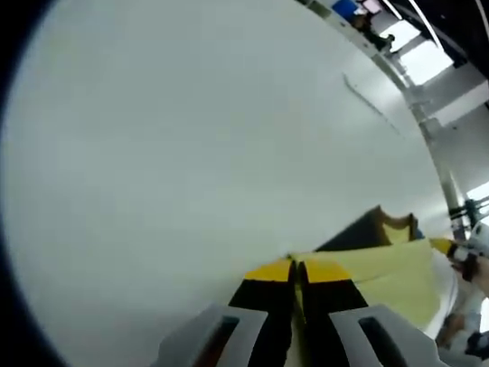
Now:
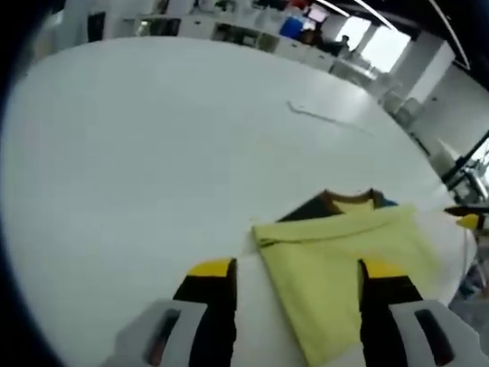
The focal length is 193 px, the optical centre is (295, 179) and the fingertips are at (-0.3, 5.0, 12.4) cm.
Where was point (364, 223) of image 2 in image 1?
[402, 258]
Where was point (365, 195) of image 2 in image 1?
[405, 220]
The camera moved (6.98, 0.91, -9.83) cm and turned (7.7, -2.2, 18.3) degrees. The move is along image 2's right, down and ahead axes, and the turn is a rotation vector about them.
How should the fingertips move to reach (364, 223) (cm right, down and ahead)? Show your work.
Same point in image 1: (402, 258)
Lens distortion: too large to triangulate
Depth ≈ 29.6 cm
Right of the camera ≈ 11.3 cm
Down from the camera ≈ 7.2 cm
Offset = (right, down, depth) - fingertips = (11.3, 7.2, 29.6) - (-0.3, 5.0, 12.4) = (11.6, 2.2, 17.2) cm
Between the fingers? no
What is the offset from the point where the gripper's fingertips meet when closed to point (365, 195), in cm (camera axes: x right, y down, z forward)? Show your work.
Same point in image 1: (405, 220)
Lens distortion: too large to triangulate
Depth ≈ 35.5 cm
Right of the camera ≈ 13.5 cm
Down from the camera ≈ 3.1 cm
Offset = (right, down, depth) - fingertips = (13.5, 3.1, 35.5) - (-0.3, 5.0, 12.4) = (13.8, -1.9, 23.1) cm
Between the fingers? no
